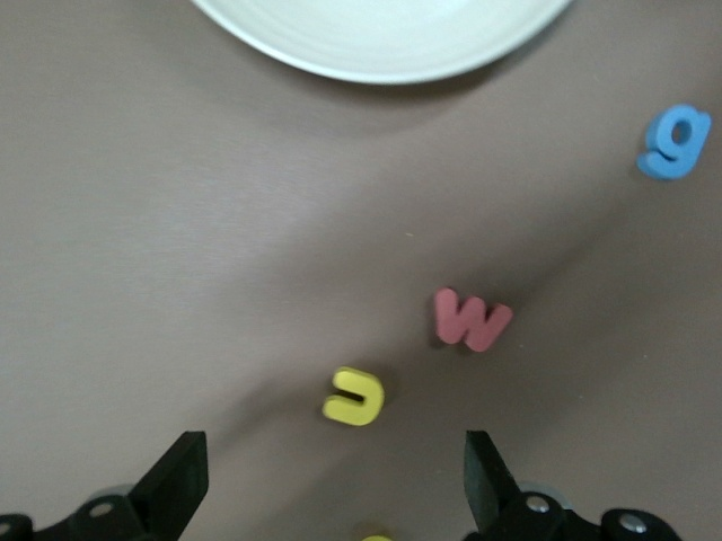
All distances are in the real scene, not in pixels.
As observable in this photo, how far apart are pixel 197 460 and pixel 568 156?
0.200 metres

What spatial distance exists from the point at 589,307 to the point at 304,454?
0.155 m

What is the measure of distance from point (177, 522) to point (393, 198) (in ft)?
0.480

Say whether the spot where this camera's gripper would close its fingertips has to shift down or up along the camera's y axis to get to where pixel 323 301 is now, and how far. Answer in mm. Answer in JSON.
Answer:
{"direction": "up", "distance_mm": 50}

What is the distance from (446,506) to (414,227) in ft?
0.458

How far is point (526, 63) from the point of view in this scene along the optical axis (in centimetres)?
19.8

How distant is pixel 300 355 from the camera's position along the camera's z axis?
8.01 inches

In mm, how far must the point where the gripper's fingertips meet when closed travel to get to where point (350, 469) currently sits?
56

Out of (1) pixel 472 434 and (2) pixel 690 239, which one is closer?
(1) pixel 472 434

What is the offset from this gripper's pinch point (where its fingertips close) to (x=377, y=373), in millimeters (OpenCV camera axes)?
(16, -16, 43)

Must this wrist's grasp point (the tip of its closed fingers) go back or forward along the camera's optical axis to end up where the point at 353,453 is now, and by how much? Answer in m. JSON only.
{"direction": "forward", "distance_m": 0.046}

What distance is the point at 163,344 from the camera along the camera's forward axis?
0.649 ft

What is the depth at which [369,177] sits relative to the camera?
0.198 m

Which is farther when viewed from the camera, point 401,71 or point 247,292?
point 247,292

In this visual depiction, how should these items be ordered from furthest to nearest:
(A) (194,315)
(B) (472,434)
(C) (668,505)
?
1. (C) (668,505)
2. (A) (194,315)
3. (B) (472,434)

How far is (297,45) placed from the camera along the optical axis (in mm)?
172

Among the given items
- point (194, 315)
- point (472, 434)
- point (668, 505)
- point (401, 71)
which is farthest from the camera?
point (668, 505)

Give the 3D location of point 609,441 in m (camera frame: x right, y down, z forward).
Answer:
(0.125, 0.084, 0.220)

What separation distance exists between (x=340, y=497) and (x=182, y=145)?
0.180 meters

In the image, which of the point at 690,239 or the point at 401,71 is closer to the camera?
the point at 401,71

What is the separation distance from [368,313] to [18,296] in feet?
0.509

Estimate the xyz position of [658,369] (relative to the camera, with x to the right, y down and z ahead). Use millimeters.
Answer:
(148, 47, 218)

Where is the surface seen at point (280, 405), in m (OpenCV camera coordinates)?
(-0.040, 0.061, 0.205)

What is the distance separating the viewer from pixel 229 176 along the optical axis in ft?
0.633

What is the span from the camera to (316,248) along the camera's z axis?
0.199 meters

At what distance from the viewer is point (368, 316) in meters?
0.204

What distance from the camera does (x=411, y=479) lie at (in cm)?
21.4
